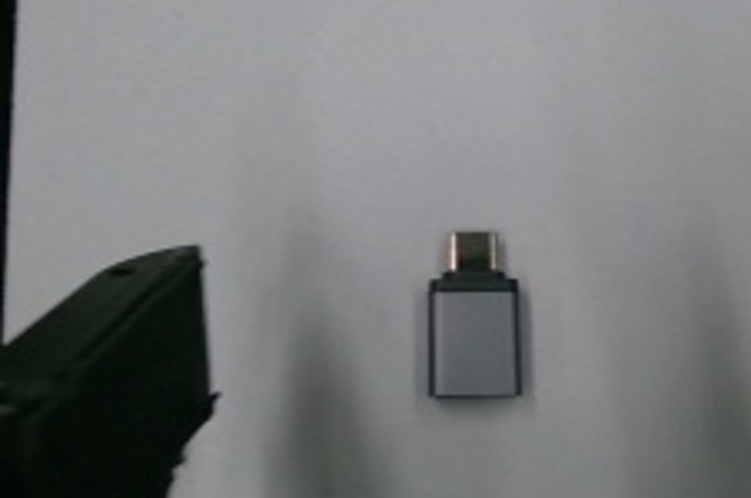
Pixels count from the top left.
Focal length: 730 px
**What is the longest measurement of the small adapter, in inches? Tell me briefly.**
In real life, the small adapter is about 1 inch long.

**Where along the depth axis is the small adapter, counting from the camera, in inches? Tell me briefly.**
From the lens, the small adapter is about 4 inches away.

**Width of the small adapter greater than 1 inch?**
no

